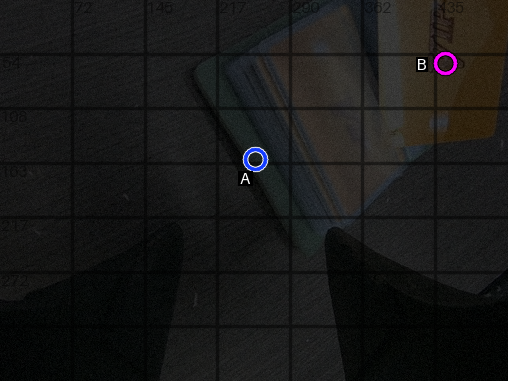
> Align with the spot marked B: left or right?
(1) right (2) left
(1)
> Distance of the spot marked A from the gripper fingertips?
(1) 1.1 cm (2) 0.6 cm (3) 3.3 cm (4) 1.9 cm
(3)
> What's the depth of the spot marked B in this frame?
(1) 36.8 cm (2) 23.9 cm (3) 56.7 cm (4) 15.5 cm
(4)
